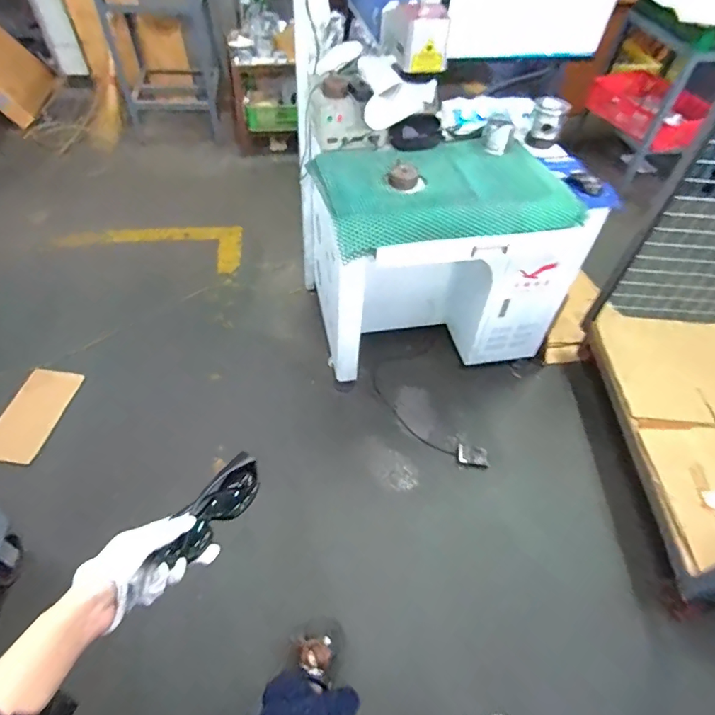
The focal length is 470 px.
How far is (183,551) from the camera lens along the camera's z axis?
19.41 inches

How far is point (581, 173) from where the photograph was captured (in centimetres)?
146.9

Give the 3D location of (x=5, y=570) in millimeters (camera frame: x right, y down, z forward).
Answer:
(-983, 595, 1312)

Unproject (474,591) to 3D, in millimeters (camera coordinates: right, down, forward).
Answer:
(333, 665, 1337)

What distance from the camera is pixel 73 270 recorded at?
2098 mm

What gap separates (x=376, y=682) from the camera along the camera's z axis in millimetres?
1245

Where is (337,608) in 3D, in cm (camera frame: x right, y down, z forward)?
(-5.7, 71.3, 133.5)

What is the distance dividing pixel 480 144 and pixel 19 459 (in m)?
1.886

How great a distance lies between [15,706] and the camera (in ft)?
1.176

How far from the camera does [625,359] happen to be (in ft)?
5.761

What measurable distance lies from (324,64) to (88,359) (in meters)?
1.453

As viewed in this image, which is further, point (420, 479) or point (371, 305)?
point (371, 305)

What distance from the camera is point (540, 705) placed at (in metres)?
1.076

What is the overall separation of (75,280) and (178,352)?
599mm

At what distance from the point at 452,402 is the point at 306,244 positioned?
933 mm

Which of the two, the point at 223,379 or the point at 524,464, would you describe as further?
the point at 223,379

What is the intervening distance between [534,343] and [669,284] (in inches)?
21.59

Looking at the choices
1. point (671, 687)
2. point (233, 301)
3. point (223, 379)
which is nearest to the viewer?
point (671, 687)

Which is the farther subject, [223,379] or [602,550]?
[223,379]

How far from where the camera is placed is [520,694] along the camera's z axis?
3.621 ft

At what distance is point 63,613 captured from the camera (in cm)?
40.1

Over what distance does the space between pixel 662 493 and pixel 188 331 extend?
6.173ft

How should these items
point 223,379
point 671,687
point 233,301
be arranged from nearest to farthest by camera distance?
point 671,687 < point 223,379 < point 233,301
